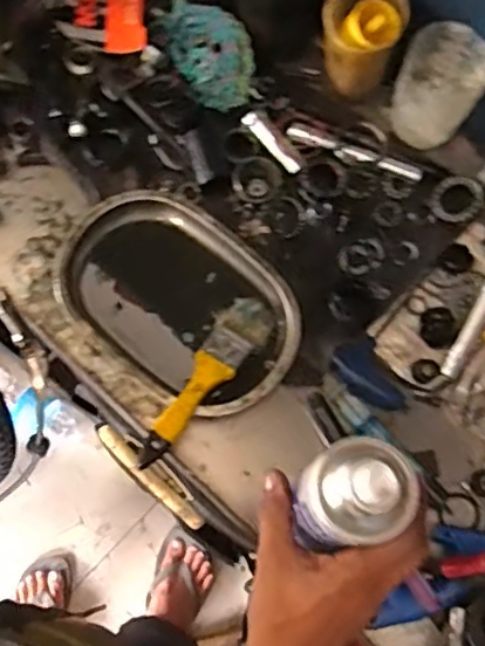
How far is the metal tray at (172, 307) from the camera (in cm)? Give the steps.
Edge pixels: (86, 217), (281, 382)
Physical span ~ 22.6 cm
Apparent span = sqrt((281 - 86)**2 + (382 - 217)**2) = 255 px
Focal length ~ 700 px
Depth = focal length * physical span / apparent span = 700 * 22.6 / 255 = 62.0 cm
